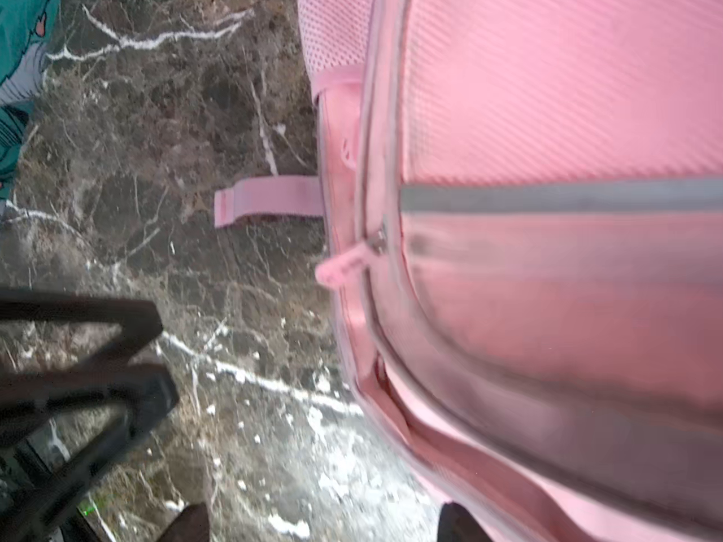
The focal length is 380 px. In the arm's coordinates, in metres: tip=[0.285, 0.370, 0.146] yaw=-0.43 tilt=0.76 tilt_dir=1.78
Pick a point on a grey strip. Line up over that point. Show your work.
Grey strip: pixel (604, 192)
Where the gripper would land: (402, 456)
Offset right in the image ≈ 0.068 m
Offset up in the image ≈ 0.077 m
Image right, in the arm's axes = (cos(yaw), sin(yaw)) = (cos(-0.43), sin(-0.43)) = (0.909, -0.417)
Image up, in the arm's axes = (-sin(yaw), cos(yaw)) = (0.417, 0.909)
Move = offset right × image right + offset up × image up = 0.068 × (0.909, -0.417) + 0.077 × (0.417, 0.909) = (0.094, 0.042) m
Goal = tip + move = (0.285, 0.370) + (0.094, 0.042) = (0.379, 0.412) m
Distance to move = √(0.094² + 0.042²) = 0.103 m
Lined up to begin with (within 0.02 m)? 0.103 ≥ 0.02, so no
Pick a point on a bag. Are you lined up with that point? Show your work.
Bag: pixel (593, 155)
Where the gripper would land: (402, 456)
Offset right in the image ≈ 0.066 m
Offset up in the image ≈ 0.086 m
Image right, in the arm's axes = (cos(yaw), sin(yaw)) = (cos(-0.43), sin(-0.43)) = (0.909, -0.417)
Image up, in the arm's axes = (-sin(yaw), cos(yaw)) = (0.417, 0.909)
Move = offset right × image right + offset up × image up = 0.066 × (0.909, -0.417) + 0.086 × (0.417, 0.909) = (0.096, 0.051) m
Goal = tip + move = (0.285, 0.370) + (0.096, 0.051) = (0.381, 0.421) m
Distance to move = √(0.096² + 0.051²) = 0.109 m
Lined up (within 0.02 m)? 0.109 ≥ 0.02, so no
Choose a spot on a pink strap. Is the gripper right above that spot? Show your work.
Pink strap: pixel (281, 195)
Where the gripper would land: (402, 456)
Offset right in the image ≈ -0.092 m
Offset up in the image ≈ 0.137 m
Image right, in the arm's axes = (cos(yaw), sin(yaw)) = (cos(-0.43), sin(-0.43)) = (0.909, -0.417)
Image up, in the arm's axes = (-sin(yaw), cos(yaw)) = (0.417, 0.909)
Move = offset right × image right + offset up × image up = -0.092 × (0.909, -0.417) + 0.137 × (0.417, 0.909) = (-0.026, 0.163) m
Goal = tip + move = (0.285, 0.370) + (-0.026, 0.163) = (0.259, 0.533) m
Distance to move = √((-0.026)² + 0.163²) = 0.165 m
Lined up (within 0.02 m)? 0.165 ≥ 0.02, so no
